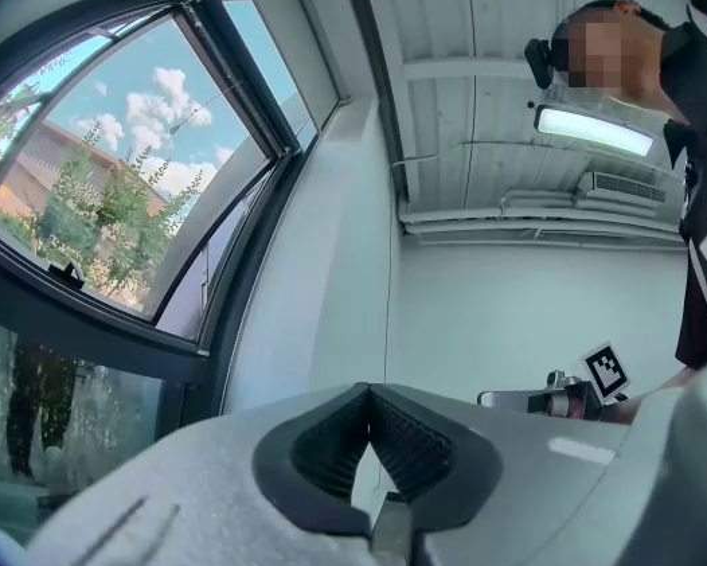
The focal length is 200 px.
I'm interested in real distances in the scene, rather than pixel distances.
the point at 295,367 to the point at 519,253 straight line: 2.31 m
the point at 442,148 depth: 1.43 m
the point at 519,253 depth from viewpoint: 1.72 m
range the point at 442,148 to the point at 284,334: 1.82 m
